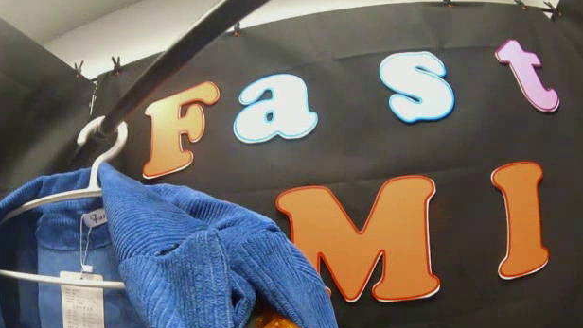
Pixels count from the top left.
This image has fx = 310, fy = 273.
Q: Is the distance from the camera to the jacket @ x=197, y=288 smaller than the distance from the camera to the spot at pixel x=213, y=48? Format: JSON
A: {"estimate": true}
